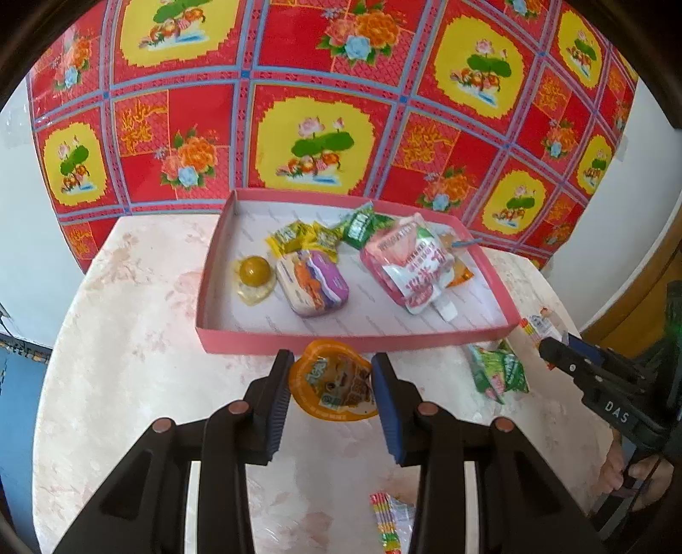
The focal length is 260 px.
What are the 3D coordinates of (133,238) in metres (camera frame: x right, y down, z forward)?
(-0.206, -0.055, 0.212)

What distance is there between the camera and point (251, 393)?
8.6 cm

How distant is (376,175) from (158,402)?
11.23 inches

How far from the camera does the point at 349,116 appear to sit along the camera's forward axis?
0.206 metres

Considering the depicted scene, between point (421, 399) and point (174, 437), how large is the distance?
8.4 cm

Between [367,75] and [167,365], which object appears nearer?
[167,365]

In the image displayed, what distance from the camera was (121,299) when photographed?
0.550 ft

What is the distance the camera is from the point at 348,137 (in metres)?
0.223

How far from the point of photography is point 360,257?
0.232m

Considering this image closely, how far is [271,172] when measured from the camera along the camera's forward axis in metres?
0.243

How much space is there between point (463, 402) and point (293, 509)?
0.148 metres

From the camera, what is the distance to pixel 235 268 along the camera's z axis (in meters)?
0.202

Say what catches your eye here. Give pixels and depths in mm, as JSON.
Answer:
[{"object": "marble table", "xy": [127, 341], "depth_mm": 149}, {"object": "red floral cloth", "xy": [320, 85], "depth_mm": 179}, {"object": "orange jelly cup", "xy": [336, 385], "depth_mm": 113}, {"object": "round golden sweet", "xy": [255, 270], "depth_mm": 197}, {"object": "pink spouted pouch", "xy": [408, 264], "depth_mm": 211}, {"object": "green packet", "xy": [498, 370], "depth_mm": 166}]

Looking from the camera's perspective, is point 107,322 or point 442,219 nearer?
point 107,322

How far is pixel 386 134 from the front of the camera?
0.729 feet

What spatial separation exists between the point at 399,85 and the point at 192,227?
0.251 meters

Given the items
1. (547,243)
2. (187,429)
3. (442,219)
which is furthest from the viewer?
(547,243)

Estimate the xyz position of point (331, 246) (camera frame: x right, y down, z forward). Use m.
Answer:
(0.001, -0.040, 0.235)
